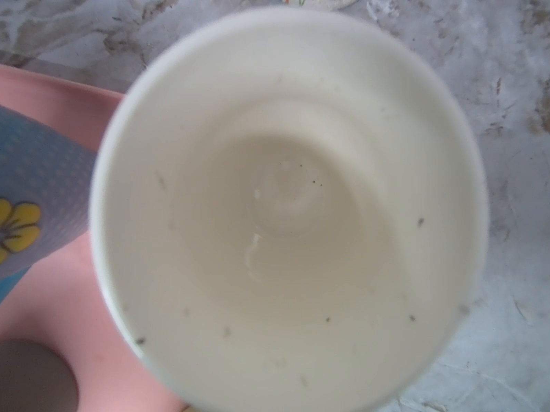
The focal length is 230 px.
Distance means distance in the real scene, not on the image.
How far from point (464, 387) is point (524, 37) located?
0.22m

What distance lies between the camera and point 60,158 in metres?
0.11

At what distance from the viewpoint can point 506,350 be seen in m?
0.16

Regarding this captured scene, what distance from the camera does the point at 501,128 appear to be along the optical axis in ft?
0.47

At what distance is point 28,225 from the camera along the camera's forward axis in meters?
0.09

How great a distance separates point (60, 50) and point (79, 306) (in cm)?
15.4

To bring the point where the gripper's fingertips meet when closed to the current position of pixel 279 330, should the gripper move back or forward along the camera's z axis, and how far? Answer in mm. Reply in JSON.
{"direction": "back", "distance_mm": 24}

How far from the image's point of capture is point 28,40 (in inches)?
5.83

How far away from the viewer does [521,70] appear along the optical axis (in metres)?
0.14

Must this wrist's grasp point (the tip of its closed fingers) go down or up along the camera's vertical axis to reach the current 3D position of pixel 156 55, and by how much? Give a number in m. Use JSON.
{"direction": "up", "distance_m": 0.137}

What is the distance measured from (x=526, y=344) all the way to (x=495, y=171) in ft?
0.39

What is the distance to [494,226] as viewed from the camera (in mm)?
150

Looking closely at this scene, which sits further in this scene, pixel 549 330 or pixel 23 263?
pixel 549 330

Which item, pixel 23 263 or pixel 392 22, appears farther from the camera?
pixel 392 22

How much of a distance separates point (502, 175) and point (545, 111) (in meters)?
0.04

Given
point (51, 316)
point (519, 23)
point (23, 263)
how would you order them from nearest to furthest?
point (23, 263), point (519, 23), point (51, 316)

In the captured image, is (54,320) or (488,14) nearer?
(488,14)

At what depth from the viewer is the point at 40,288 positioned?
0.16 meters

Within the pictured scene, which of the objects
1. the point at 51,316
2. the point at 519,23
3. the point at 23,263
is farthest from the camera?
the point at 51,316

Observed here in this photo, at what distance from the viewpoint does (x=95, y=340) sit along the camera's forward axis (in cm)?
16.3

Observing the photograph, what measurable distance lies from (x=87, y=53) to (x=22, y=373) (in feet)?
0.61

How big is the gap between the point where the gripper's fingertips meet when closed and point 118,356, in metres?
0.14

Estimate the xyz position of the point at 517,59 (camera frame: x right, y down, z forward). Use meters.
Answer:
(0.153, -0.087, 0.139)

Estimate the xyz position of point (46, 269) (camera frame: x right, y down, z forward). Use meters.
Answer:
(-0.150, 0.039, 0.159)

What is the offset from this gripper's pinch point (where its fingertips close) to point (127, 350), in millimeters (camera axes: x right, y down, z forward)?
(-104, 43, 69)

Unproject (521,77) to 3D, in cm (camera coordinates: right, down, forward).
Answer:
(15.7, -7.7, 14.0)

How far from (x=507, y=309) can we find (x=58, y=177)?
0.901ft
